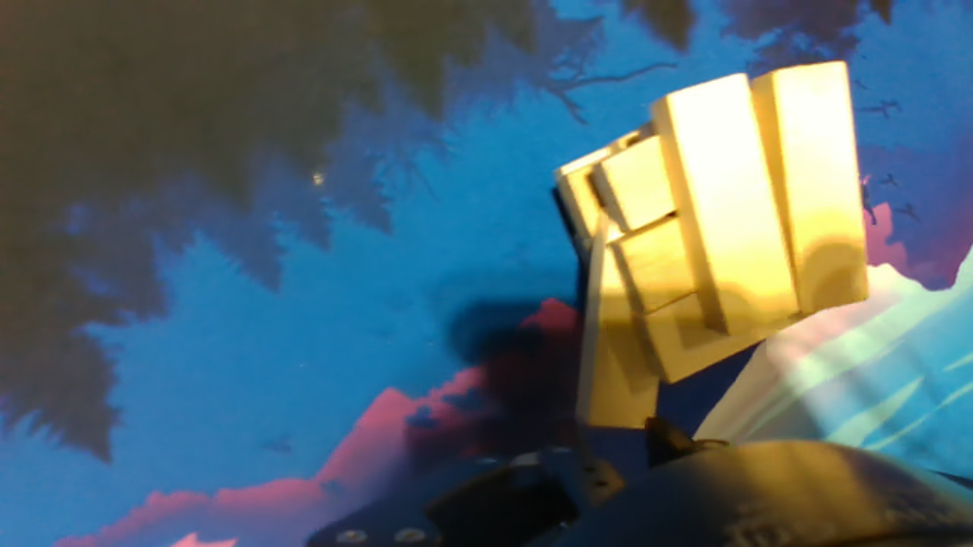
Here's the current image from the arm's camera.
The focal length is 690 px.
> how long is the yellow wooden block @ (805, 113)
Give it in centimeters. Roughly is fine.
Approx. 7 cm.
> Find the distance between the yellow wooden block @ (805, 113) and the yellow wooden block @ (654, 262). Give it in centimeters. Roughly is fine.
Approx. 6 cm.
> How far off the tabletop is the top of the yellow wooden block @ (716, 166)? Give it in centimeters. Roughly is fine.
Approx. 9 cm.
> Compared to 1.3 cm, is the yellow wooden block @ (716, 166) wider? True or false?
True.
